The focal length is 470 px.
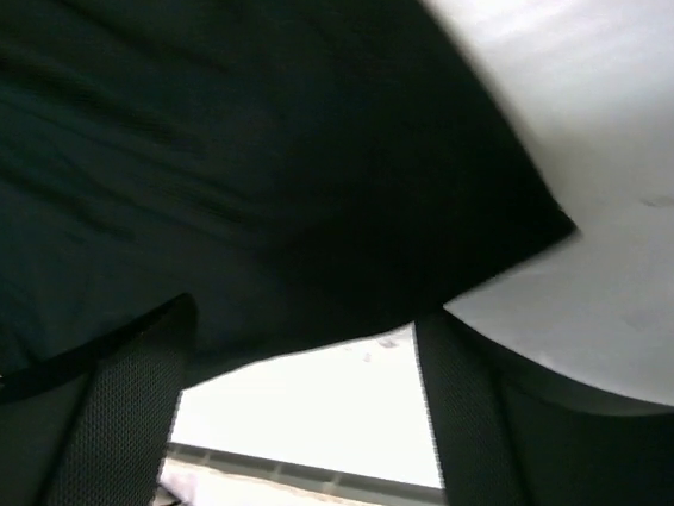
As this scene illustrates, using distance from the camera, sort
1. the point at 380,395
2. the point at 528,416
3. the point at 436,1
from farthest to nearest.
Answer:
the point at 380,395, the point at 436,1, the point at 528,416

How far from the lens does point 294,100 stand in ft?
0.376

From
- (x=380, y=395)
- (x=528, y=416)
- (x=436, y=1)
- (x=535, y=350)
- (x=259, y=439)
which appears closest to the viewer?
(x=528, y=416)

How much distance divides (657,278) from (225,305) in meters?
0.147

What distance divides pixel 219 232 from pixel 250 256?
0.014 metres

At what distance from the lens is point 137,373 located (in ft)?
0.332

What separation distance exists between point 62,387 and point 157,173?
0.303 ft

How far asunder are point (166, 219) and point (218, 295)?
0.039m

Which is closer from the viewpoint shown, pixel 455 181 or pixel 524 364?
pixel 524 364

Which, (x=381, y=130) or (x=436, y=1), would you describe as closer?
(x=436, y=1)

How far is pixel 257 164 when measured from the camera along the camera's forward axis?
0.438 feet

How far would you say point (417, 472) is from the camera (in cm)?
23.2

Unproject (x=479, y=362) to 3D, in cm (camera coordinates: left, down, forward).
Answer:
(-2.8, 2.1, 9.2)

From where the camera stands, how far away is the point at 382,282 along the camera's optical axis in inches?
5.70

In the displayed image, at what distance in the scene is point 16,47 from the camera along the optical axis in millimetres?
142

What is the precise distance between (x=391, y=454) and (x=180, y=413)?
0.174m

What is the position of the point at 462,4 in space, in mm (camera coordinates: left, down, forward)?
(-24, -47, 88)

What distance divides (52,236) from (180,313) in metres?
0.119

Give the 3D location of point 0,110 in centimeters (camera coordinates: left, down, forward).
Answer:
(12.3, -5.2, 16.5)

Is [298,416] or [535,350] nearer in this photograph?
[535,350]

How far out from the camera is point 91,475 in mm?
82

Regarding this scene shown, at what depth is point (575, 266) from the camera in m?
0.116

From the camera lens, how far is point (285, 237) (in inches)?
5.90
